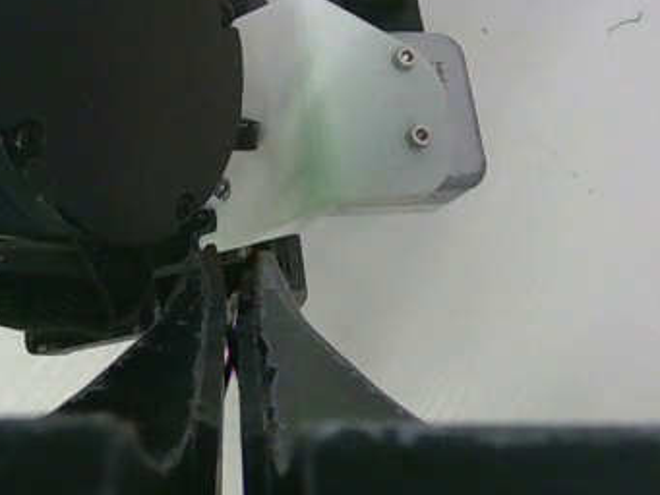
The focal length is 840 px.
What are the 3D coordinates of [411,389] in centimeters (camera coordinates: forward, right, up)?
(34.3, 3.1, -5.6)

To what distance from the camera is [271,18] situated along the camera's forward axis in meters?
0.189

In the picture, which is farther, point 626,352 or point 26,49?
point 626,352

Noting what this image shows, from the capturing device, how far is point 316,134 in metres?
0.184

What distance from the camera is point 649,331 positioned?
0.346 m

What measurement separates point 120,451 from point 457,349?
314mm

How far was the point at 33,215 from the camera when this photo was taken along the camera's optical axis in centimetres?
12.2

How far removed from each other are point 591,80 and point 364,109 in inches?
8.13

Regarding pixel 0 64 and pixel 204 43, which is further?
pixel 204 43

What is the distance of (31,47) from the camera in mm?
107

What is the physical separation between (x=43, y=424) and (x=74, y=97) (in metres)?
0.089

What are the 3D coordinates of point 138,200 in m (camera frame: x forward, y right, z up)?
(0.131, -0.031, 0.008)

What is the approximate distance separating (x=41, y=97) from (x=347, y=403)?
6.0cm

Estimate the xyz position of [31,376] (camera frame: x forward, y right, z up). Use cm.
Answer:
(34.5, -12.5, -5.4)

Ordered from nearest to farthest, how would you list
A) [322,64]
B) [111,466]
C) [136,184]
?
[111,466]
[136,184]
[322,64]

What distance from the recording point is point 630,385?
0.343 m

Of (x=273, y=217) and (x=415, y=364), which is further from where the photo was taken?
(x=415, y=364)

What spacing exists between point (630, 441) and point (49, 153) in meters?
0.095

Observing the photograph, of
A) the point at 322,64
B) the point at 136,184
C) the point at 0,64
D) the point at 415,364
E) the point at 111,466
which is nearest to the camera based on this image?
the point at 111,466

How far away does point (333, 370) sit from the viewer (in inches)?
3.70

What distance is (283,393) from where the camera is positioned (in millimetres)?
85

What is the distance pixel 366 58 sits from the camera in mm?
190
